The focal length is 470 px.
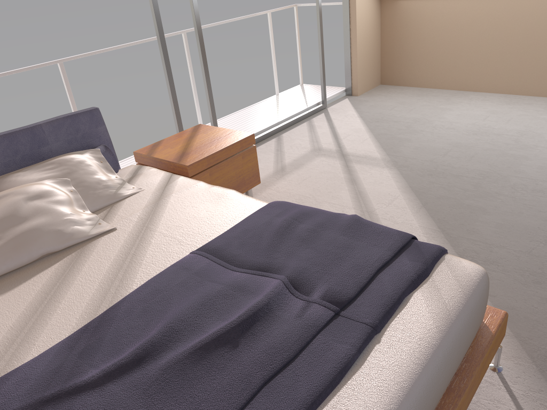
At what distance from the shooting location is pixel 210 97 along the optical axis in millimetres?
4181

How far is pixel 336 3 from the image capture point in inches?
219

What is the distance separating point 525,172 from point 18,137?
344 cm

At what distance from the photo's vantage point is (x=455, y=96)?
544cm

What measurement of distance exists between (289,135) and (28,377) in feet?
12.4

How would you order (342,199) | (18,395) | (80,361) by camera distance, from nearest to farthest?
1. (18,395)
2. (80,361)
3. (342,199)

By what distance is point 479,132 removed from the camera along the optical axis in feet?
14.4

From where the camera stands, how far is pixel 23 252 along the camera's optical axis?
201 cm

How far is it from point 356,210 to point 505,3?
326cm

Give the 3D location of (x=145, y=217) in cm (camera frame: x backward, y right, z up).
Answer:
(-234, -63, -6)

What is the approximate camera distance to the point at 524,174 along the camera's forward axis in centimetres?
355

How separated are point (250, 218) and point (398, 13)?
4.54 metres

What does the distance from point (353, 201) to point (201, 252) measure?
1.75 meters

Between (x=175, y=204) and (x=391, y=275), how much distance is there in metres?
1.21

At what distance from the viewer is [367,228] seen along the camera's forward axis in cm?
197

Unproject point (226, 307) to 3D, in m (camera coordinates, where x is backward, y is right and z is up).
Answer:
(-1.61, -0.16, -0.35)

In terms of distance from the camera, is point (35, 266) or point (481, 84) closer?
point (35, 266)

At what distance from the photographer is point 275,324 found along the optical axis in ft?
4.95

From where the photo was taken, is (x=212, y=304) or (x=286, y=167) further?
(x=286, y=167)

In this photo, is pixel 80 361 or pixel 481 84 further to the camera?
pixel 481 84

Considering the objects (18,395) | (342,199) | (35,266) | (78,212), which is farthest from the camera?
(342,199)

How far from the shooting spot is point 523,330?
2181mm

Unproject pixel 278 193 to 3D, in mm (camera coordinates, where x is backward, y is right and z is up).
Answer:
(-3704, 40, 90)
